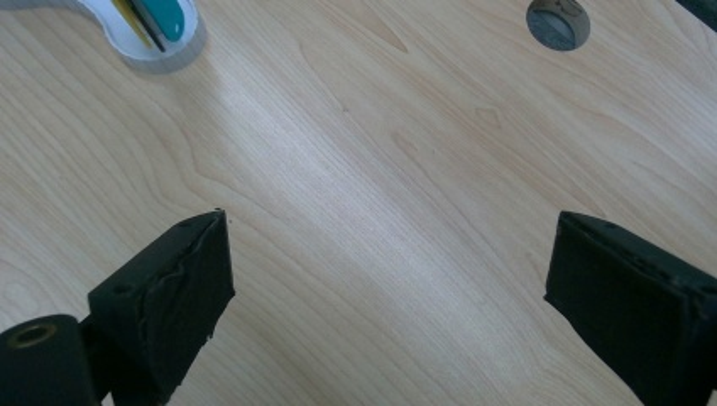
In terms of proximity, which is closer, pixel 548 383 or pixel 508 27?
pixel 548 383

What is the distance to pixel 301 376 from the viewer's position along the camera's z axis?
0.691ft

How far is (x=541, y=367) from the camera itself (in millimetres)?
222

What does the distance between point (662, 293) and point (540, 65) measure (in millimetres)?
246

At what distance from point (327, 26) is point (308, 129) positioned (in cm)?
7.8

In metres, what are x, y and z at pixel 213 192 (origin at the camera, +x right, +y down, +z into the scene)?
(-0.089, -0.007, 0.227)

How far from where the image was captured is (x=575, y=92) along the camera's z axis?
0.862ft

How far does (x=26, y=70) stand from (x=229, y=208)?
0.528ft

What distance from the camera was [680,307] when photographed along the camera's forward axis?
0.059 m

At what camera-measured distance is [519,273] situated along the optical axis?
0.233m

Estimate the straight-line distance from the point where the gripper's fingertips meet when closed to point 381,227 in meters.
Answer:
0.120

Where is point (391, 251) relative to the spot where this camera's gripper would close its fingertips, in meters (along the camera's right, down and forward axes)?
(0.012, 0.024, 0.117)

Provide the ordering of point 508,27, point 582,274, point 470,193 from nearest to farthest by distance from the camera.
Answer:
1. point 582,274
2. point 470,193
3. point 508,27

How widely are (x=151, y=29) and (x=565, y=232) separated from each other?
24.4 centimetres

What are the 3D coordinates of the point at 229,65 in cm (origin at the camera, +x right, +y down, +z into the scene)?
(-8.6, -9.2, 24.5)

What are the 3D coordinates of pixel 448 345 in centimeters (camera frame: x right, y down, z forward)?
(5.5, 8.6, 22.1)

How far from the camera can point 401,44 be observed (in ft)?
0.848

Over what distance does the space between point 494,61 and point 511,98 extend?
3.0 centimetres

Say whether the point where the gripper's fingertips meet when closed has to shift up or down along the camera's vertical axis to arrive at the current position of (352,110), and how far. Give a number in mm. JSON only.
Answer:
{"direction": "up", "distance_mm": 68}

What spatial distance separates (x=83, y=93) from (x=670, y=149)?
1.313 feet

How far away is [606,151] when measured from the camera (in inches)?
10.06

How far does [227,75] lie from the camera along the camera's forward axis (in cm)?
24.4

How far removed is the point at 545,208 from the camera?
24.3 cm

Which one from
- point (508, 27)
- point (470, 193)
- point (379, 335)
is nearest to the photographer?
point (379, 335)

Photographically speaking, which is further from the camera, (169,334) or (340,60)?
(340,60)

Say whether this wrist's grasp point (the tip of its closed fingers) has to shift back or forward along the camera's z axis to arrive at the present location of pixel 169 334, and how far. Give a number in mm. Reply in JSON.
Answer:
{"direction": "back", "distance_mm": 45}

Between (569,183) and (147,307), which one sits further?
(569,183)
